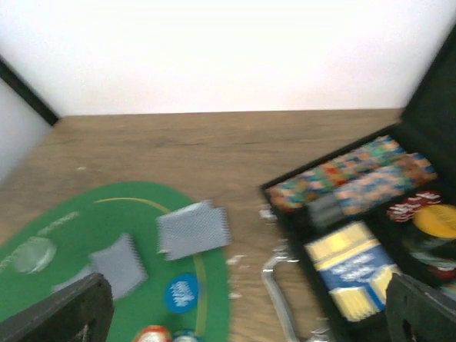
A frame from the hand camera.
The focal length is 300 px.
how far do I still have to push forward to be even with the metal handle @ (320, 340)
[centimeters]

11.9cm

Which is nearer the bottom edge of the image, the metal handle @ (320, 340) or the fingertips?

the metal handle @ (320, 340)

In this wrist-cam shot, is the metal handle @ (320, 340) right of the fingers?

yes

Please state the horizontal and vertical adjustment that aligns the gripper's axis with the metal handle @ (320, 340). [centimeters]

right: 6.7cm and down: 17.7cm

